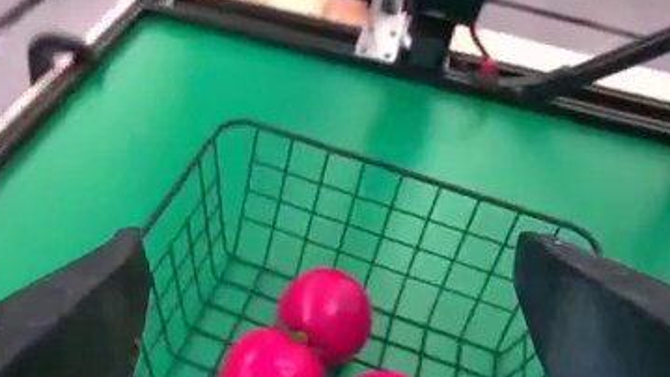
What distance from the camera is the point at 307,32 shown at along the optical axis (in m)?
0.79

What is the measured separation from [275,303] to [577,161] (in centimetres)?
40.2

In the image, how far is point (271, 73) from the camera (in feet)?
2.36

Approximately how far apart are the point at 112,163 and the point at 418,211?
30.2 centimetres

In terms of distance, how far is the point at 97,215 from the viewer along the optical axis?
0.52 metres

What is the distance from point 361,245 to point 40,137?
0.33 meters

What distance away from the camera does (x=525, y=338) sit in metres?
0.51

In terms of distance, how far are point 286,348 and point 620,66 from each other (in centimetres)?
52.7

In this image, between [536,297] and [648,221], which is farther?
[648,221]

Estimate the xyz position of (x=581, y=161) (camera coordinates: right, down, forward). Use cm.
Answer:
(27.5, -3.2, 70.4)

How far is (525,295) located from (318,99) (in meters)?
0.60

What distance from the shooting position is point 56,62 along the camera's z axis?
652mm

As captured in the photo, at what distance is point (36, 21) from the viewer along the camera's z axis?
218.7 centimetres

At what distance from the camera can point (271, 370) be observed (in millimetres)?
382

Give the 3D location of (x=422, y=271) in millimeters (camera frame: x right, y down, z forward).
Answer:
(76, 72, 548)

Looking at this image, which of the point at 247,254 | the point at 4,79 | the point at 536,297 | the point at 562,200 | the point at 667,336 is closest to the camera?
the point at 667,336

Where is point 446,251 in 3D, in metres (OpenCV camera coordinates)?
(0.101, 0.057, 0.572)

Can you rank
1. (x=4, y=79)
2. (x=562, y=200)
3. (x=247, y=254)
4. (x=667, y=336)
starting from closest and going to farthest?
(x=667, y=336), (x=247, y=254), (x=562, y=200), (x=4, y=79)

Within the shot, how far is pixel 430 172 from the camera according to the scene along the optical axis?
2.112ft

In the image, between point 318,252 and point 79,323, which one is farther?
point 318,252

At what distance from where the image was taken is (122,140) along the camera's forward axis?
0.59m

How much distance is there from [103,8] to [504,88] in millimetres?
2042
